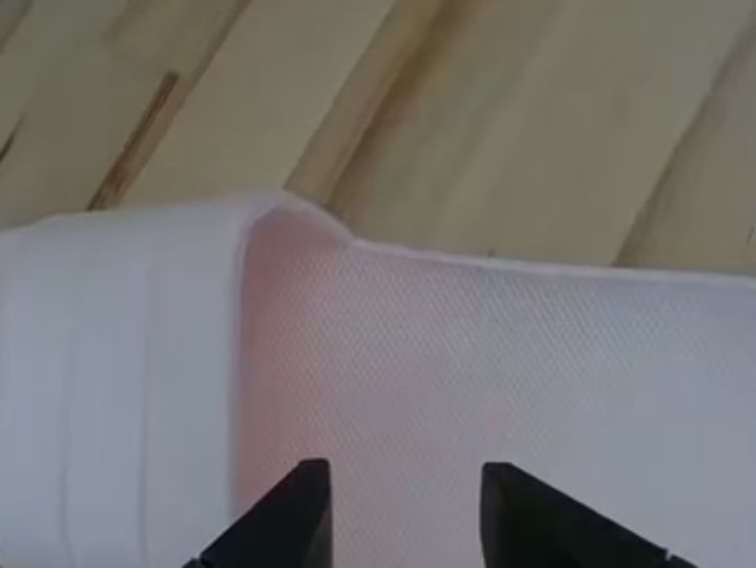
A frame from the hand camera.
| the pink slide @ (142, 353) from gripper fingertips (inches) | 2.8 |
